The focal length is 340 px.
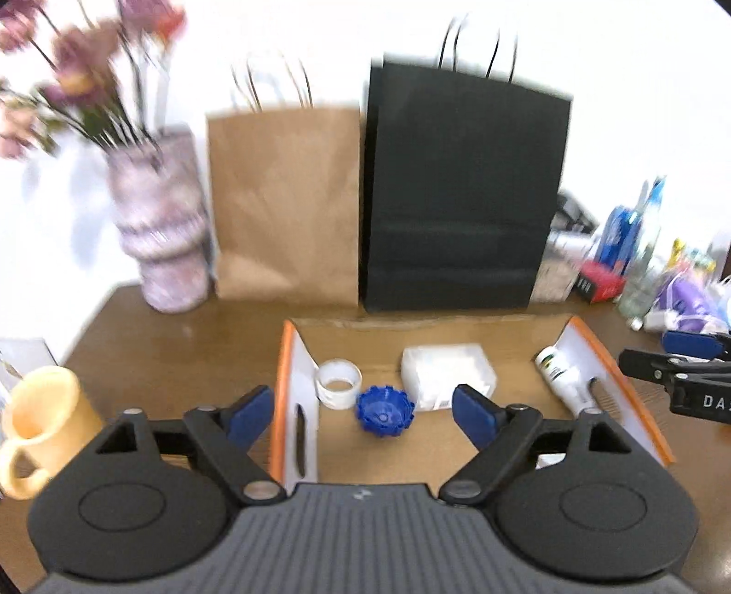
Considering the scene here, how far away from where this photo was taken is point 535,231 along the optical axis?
0.428 m

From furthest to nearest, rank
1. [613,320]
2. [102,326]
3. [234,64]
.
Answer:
1. [613,320]
2. [102,326]
3. [234,64]

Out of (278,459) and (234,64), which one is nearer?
(278,459)

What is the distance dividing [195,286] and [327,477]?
12.90 inches

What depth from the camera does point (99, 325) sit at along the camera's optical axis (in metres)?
0.403

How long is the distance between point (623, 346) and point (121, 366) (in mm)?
720

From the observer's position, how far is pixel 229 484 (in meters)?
0.059

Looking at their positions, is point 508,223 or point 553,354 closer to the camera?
point 553,354

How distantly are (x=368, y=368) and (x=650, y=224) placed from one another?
64.3cm

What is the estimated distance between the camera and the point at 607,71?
384mm

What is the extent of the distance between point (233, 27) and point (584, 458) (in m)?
0.531

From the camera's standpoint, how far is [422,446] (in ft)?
0.972

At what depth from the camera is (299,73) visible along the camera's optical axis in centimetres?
38.2

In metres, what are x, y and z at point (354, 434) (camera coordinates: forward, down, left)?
(0.304, 0.128, 0.010)

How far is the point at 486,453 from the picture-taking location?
0.072 meters

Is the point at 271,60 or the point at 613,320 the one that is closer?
the point at 271,60

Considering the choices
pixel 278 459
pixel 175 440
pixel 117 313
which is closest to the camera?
pixel 175 440

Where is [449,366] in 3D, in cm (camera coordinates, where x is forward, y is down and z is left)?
(33.1, 6.9, -8.3)

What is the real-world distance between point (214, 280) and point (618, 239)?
74.2 cm

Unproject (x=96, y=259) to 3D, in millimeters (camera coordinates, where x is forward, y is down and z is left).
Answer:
(487, -73, 494)

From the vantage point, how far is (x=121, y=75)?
249 mm

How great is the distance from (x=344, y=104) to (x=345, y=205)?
0.131 m

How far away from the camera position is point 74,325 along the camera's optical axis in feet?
1.814
